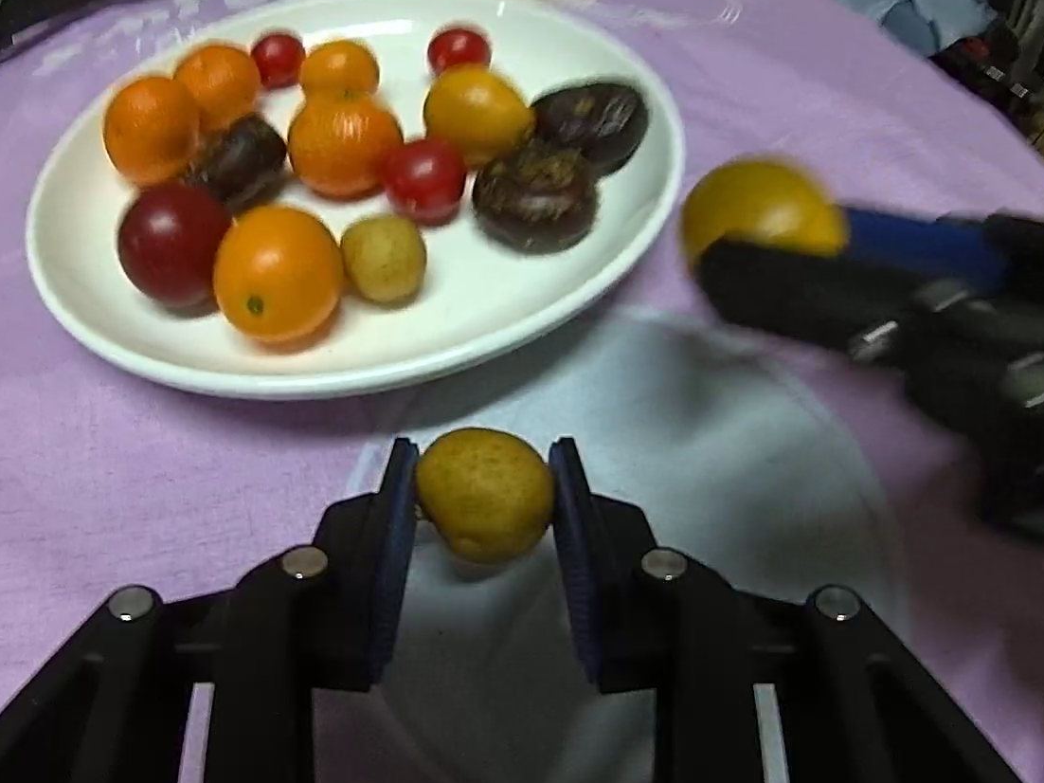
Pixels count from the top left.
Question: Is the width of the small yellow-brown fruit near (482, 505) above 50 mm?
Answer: no

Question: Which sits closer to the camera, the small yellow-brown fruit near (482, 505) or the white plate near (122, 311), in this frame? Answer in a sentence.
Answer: Of the small yellow-brown fruit near (482, 505) and the white plate near (122, 311), the shallower in depth is the small yellow-brown fruit.

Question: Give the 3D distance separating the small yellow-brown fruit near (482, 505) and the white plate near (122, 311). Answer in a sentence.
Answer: The straight-line distance between the small yellow-brown fruit near (482, 505) and the white plate near (122, 311) is 136 mm.

